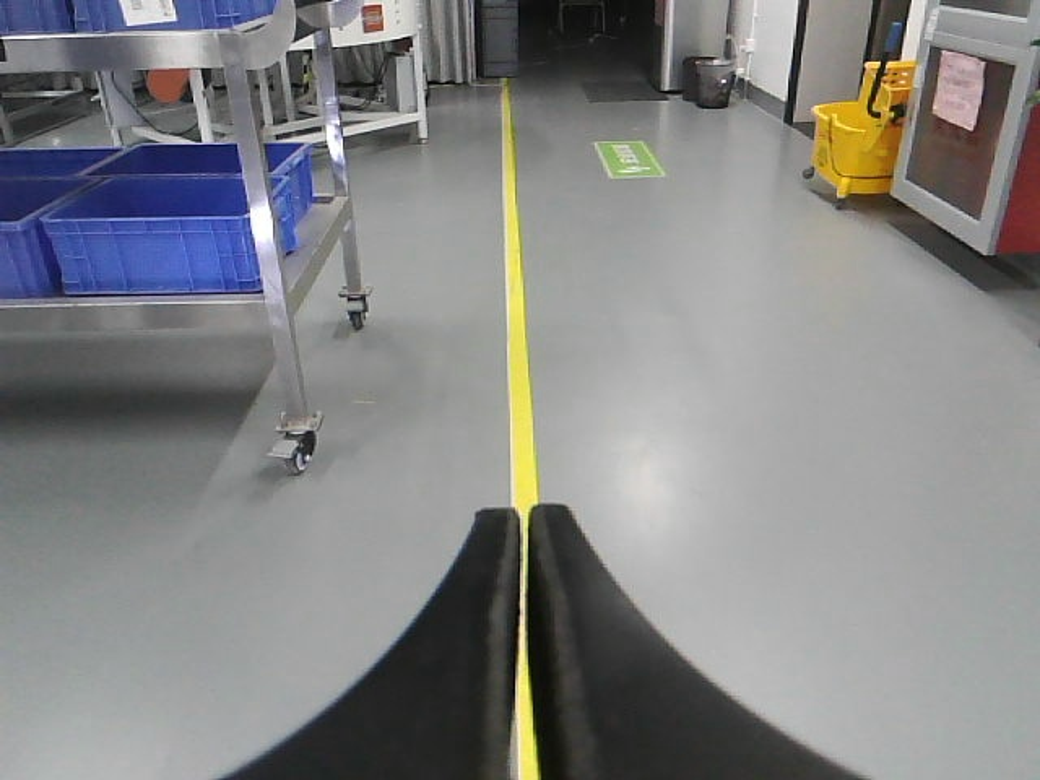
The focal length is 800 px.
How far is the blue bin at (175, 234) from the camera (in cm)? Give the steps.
Actual size ≈ 40.2 cm
Edges: (51, 237), (251, 233)
Size in the image = sqrt((251 - 51)^2 + (237 - 233)^2) = 200 px
Distance = focal length * actual size / size in the image = 800 * 40.2 / 200 = 160.8 cm
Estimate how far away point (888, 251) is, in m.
2.892
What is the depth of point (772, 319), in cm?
241.2
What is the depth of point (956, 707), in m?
1.182
